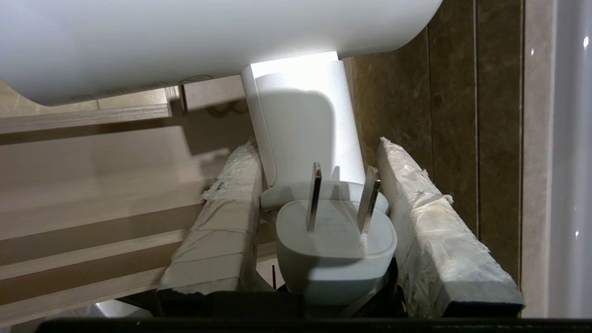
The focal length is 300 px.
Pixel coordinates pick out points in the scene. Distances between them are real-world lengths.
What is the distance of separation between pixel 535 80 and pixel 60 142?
665 millimetres

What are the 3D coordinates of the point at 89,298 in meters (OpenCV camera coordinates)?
(-0.241, 0.152, 0.340)

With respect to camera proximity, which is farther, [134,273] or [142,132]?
[142,132]

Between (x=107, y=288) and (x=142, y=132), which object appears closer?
(x=107, y=288)

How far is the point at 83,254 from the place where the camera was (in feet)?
1.377

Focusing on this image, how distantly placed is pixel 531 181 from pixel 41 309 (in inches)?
22.88

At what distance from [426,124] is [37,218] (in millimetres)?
637

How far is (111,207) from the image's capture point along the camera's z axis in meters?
0.496

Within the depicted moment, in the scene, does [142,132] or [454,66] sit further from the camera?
[142,132]

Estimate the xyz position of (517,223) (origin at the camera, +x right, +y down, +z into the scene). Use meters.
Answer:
(0.266, 0.068, 0.355)

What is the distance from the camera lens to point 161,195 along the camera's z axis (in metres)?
0.520

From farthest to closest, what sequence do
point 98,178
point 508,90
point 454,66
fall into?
point 98,178 > point 454,66 > point 508,90

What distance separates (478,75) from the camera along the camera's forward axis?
377mm

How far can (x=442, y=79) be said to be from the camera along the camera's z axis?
0.434 meters

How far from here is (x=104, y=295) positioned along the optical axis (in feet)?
1.132

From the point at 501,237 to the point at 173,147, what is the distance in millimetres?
519

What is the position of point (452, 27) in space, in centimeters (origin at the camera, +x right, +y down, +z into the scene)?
(21.3, -19.2, 40.6)

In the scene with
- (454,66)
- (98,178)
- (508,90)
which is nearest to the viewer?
(508,90)

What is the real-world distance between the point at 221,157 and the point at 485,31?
1.482ft

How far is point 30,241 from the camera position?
46.2 centimetres

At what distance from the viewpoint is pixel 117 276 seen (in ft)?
1.212

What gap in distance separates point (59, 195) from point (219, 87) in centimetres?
31.6

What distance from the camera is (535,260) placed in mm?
368
